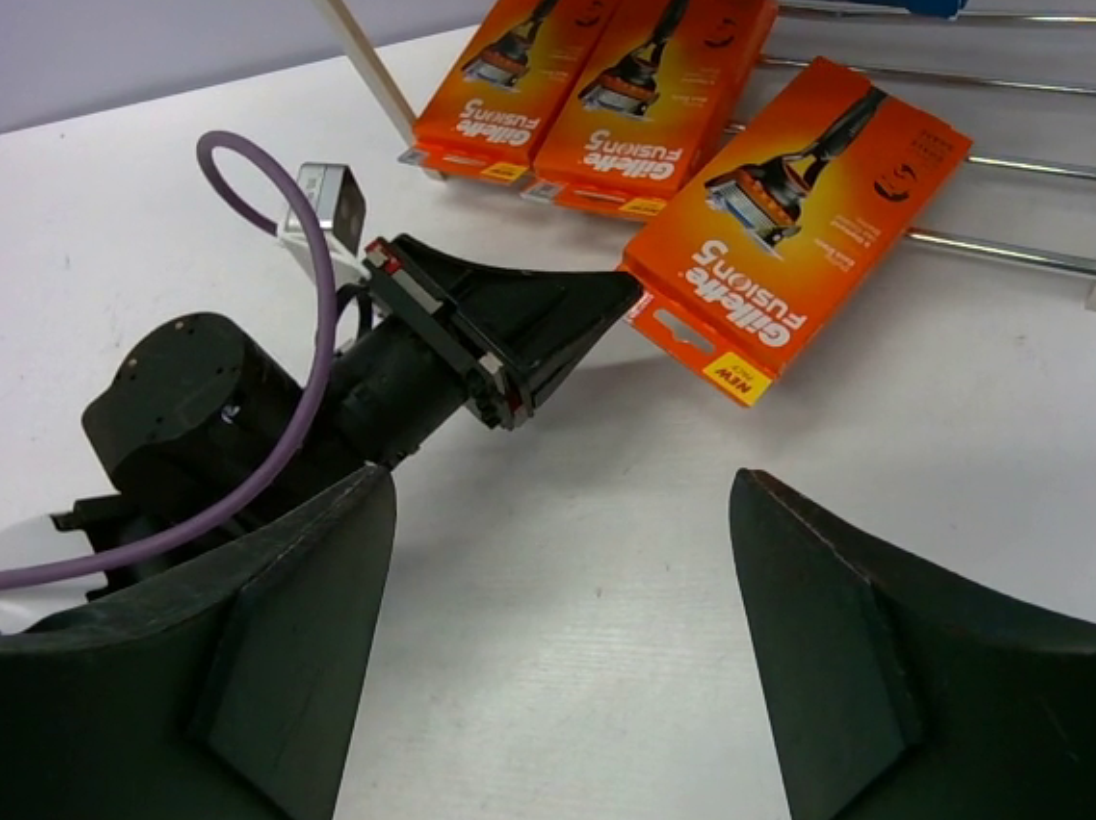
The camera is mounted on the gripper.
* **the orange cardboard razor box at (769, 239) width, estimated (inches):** 3.9
